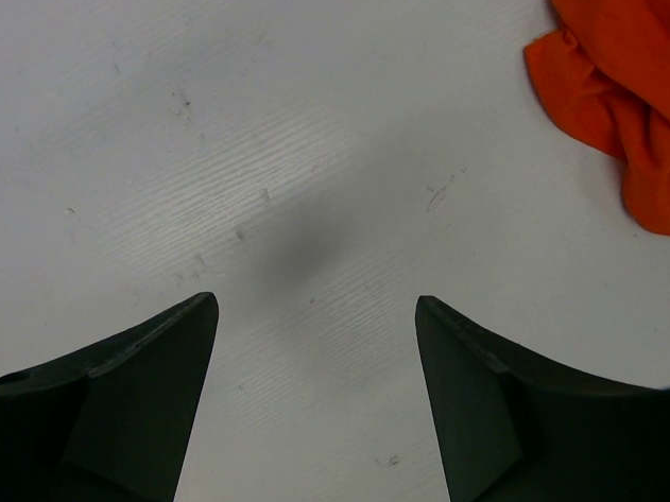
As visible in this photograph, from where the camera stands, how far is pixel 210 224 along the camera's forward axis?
0.843ft

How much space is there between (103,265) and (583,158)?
1.045ft

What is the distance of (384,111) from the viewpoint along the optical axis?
0.851ft

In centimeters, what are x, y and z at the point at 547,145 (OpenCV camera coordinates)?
(14.0, -6.9, 27.4)

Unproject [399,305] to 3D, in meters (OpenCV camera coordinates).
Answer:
(0.043, 0.036, 0.276)

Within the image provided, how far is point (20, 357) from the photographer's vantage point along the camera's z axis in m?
0.255

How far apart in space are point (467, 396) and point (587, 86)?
23.7 centimetres

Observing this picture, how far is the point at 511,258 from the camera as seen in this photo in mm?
280

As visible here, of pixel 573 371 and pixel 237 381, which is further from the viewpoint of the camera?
pixel 237 381

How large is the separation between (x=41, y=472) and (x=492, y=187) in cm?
26.8

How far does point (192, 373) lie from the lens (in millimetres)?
128

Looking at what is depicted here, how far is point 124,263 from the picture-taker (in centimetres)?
25.4

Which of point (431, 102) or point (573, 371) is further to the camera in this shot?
point (431, 102)

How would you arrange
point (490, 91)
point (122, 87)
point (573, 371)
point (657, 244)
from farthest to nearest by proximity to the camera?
point (657, 244), point (490, 91), point (122, 87), point (573, 371)

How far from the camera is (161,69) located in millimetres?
243

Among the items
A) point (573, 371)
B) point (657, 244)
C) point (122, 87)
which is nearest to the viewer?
point (573, 371)

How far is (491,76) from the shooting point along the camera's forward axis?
0.866 ft

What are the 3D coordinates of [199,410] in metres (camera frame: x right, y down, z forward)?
(-0.090, 0.105, 0.271)

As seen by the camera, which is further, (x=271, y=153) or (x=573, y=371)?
(x=271, y=153)

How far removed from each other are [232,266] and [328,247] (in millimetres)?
62

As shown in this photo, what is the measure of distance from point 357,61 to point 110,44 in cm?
14.4

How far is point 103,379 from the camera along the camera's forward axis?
7.6 centimetres

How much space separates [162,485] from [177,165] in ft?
0.627
